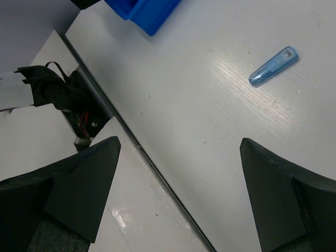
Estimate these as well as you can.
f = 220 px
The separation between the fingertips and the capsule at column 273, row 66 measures 28cm.
